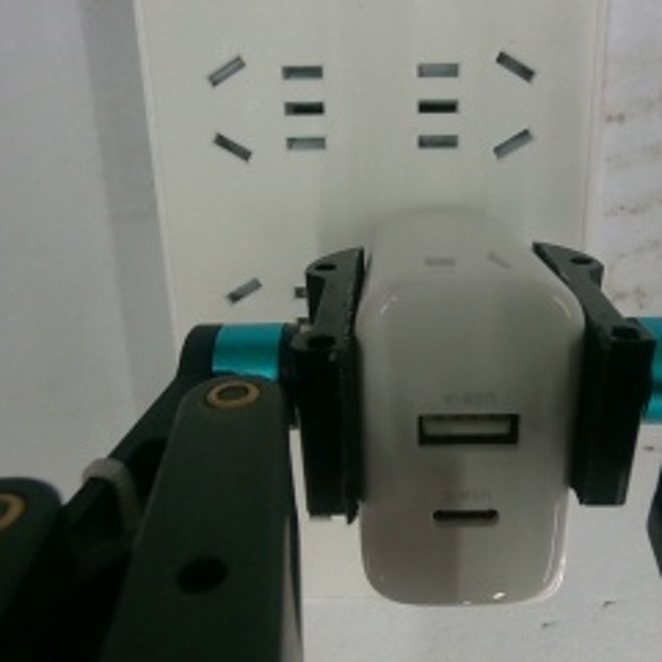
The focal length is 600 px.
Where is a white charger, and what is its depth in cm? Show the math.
Location: (470, 315)
Edge pixels: (365, 406), (572, 406)
Size in pixels = 572 − 365 = 207 px
True size ≈ 3.1 cm
Depth = focal length × true size / size in pixels = 600 × 3.1 / 207 = 9.0 cm
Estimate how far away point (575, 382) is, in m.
0.088
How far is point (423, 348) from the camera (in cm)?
8.5
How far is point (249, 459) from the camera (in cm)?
6.5
